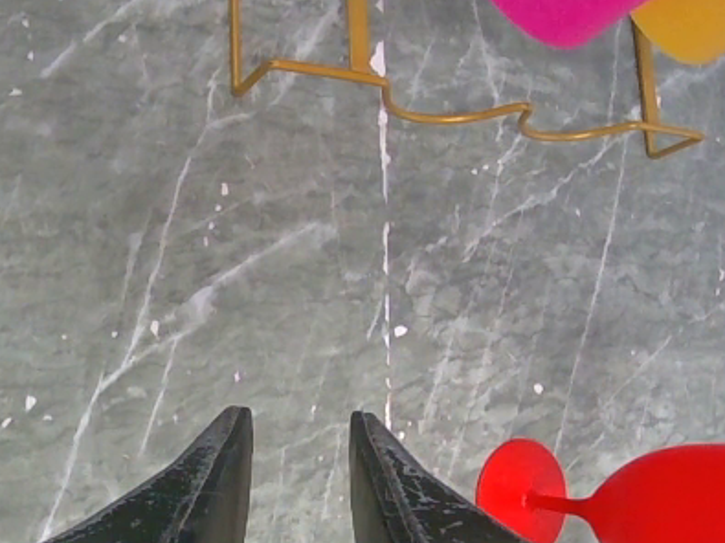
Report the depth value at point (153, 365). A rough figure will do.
34 cm.
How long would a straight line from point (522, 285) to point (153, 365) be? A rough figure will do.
25 cm.
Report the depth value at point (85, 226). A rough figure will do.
33 cm.
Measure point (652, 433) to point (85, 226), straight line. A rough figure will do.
41 cm.
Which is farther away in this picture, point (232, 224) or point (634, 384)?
Point (634, 384).
